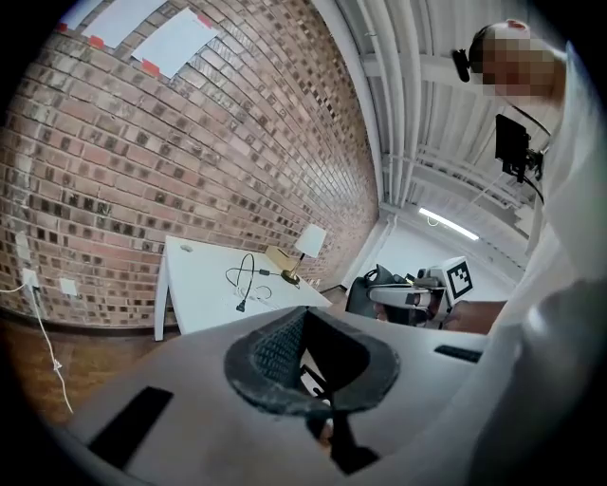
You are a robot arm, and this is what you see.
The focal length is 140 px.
**Say the depth of the surface at <302, 296>. Use m. Roughly is fine. Leave out the unit.**
0.76

**I need to know which is nearer the camera, the surface at <421, 142> or the surface at <201, 156>.**
surface at <201, 156>

**The surface at <368, 263> or the surface at <229, 196>, which one's closer?**
surface at <229, 196>

**Report the depth value at the surface at <413, 222>. Use m. Roughly is fine. Leave out the unit.**
2.85

**What is the direct line distance between the surface at <368, 263> and the surface at <421, 142>? Use m. Roughly is fine. Leave out the unit.**
2.94

